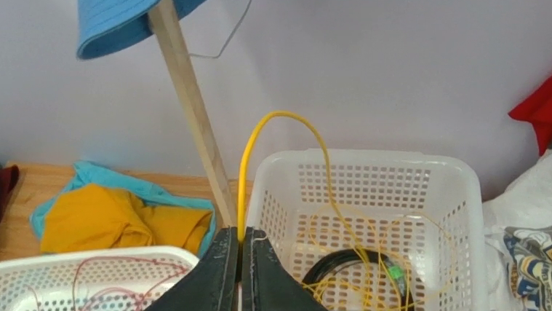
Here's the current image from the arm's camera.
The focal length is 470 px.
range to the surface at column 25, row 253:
29 inches
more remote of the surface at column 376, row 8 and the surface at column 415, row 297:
The surface at column 415, row 297
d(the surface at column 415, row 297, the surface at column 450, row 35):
12 inches
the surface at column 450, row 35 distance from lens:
21 inches
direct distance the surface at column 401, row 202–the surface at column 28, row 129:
25 inches
